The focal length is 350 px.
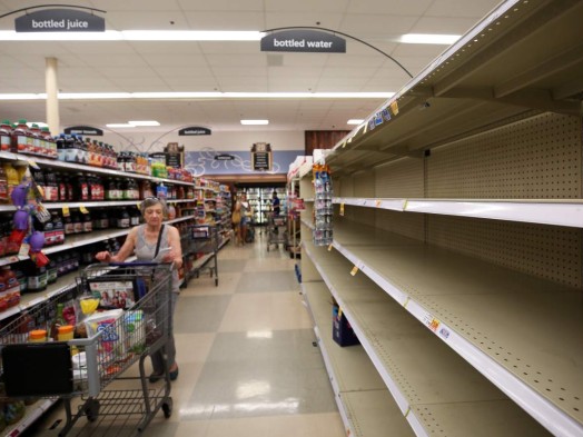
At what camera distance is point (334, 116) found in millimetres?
10396

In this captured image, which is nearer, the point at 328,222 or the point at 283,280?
the point at 328,222

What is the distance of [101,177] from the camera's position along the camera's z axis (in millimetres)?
4129

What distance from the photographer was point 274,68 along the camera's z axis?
22.0 ft

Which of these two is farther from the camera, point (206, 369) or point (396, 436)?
point (206, 369)

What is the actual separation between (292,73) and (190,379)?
5.98 metres

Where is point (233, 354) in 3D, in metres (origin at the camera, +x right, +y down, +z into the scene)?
(-0.56, 1.30, 3.34)

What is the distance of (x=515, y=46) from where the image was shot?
3.07 feet

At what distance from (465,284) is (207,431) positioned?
1.87 meters

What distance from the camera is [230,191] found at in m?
14.9

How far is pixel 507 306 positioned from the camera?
3.84 feet

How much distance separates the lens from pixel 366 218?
14.0 feet

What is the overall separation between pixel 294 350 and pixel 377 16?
4.52m

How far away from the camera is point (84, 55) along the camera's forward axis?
5.99 meters

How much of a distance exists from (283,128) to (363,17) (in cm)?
756

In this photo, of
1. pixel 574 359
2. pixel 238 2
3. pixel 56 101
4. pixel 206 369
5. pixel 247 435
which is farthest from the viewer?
pixel 56 101

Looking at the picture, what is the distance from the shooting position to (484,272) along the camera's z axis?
5.37 ft

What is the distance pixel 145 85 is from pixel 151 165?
3031mm

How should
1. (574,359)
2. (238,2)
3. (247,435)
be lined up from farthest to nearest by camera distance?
1. (238,2)
2. (247,435)
3. (574,359)

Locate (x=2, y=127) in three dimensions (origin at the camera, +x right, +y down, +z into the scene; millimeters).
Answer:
(-2043, -647, 2548)

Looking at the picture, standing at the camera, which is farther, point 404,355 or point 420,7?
point 420,7

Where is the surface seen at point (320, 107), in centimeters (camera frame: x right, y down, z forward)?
(81, -303, 939)

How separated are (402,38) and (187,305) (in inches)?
207
